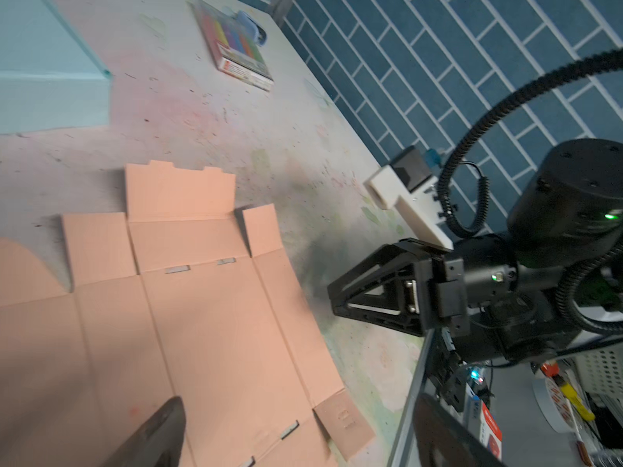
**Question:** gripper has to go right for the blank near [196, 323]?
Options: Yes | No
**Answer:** No

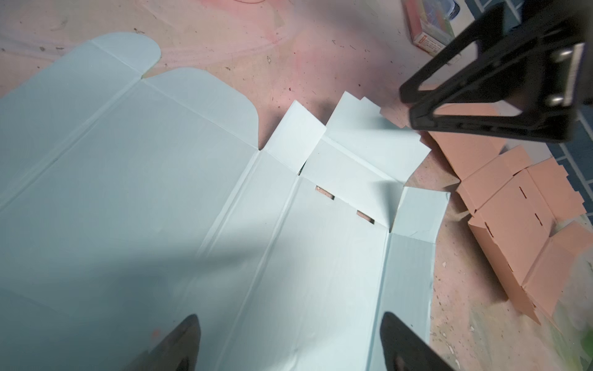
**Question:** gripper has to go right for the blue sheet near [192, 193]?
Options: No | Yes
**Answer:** No

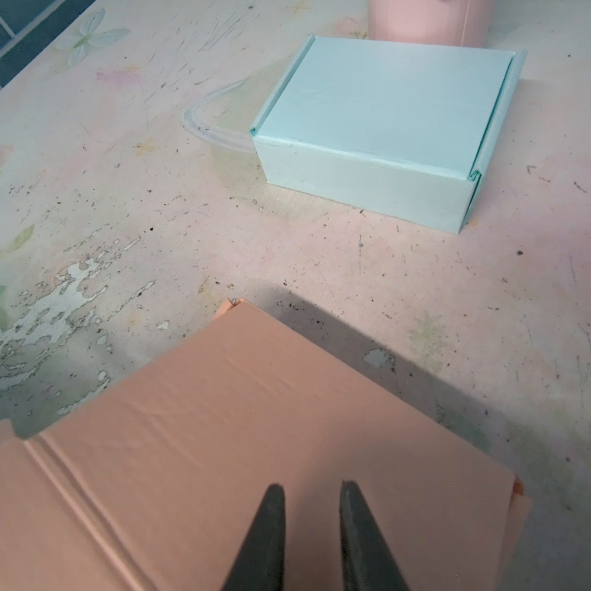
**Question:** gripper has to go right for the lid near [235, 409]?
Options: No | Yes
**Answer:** No

